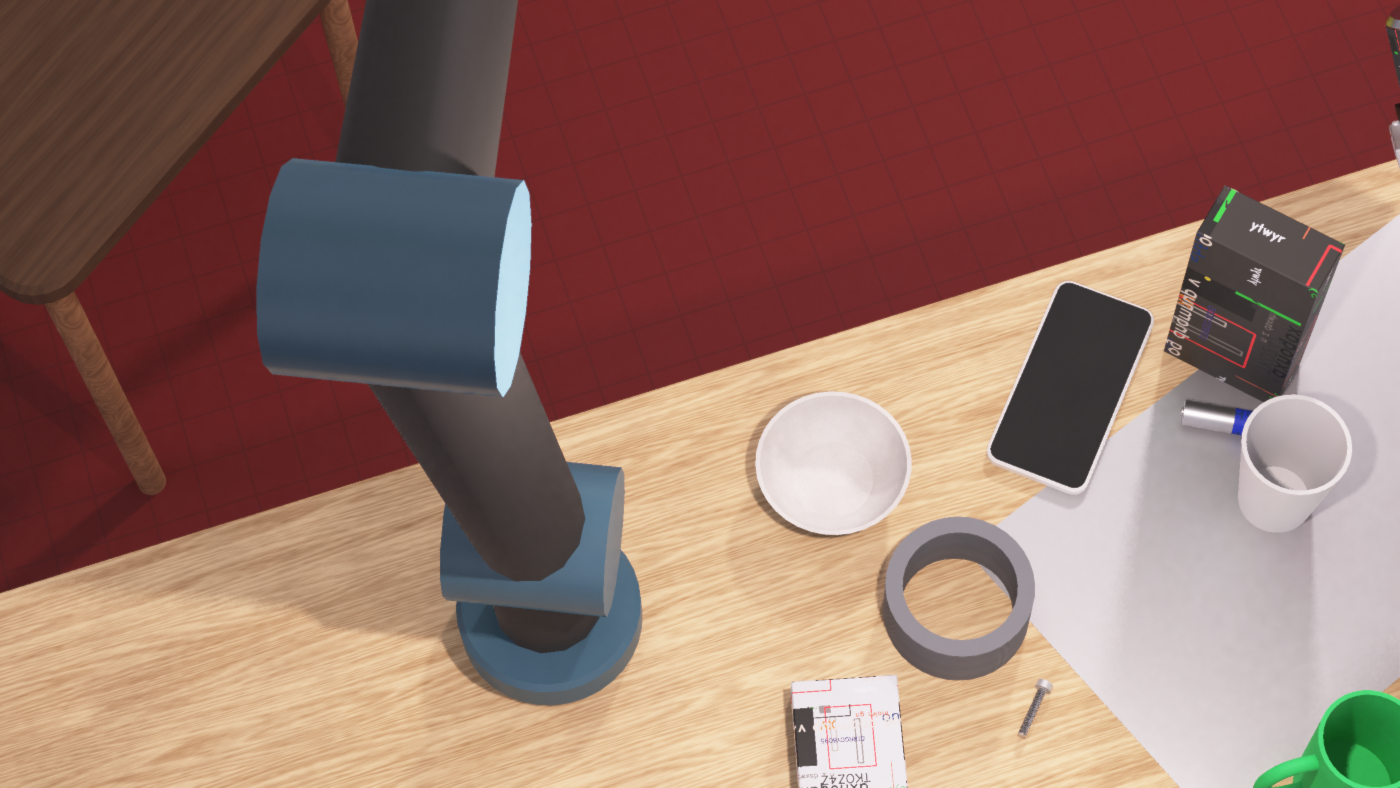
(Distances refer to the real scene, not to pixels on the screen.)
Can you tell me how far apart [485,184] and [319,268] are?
81 millimetres

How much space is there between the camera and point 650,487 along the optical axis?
78.71 inches

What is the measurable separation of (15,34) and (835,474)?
3.234 feet

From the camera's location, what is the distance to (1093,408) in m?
2.006

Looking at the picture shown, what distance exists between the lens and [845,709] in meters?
1.896

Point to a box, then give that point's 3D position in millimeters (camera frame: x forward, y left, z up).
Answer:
(1251, 295), at (1899, -362, 65)

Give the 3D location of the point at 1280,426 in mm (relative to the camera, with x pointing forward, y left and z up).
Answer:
(1943, -390, -22)

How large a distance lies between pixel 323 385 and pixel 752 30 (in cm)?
60.3

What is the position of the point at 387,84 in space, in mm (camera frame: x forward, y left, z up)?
(1297, 140, 139)

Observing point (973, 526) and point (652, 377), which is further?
point (652, 377)

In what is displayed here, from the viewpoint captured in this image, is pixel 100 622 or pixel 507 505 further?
pixel 100 622

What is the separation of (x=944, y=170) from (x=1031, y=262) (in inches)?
5.45

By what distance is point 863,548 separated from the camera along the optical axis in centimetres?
197.6

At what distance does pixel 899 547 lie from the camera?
6.312 ft

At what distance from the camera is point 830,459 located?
6.562 ft

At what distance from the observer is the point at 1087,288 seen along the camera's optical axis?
2.045 metres

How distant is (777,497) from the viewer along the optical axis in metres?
1.973

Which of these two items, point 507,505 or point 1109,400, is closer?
point 507,505
